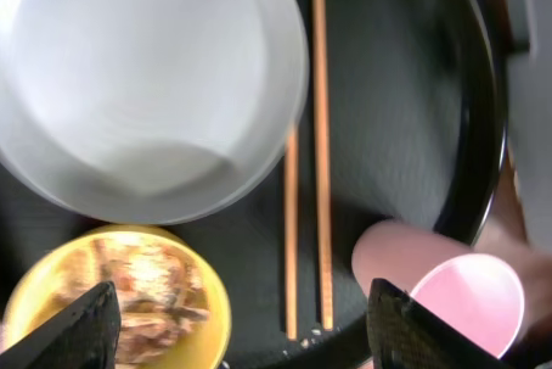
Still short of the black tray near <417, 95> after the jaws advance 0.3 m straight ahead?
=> No
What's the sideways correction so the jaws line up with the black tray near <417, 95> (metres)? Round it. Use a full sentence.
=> In the left-right direction, the black tray near <417, 95> is displaced from the claw by 0.12 m to the right.
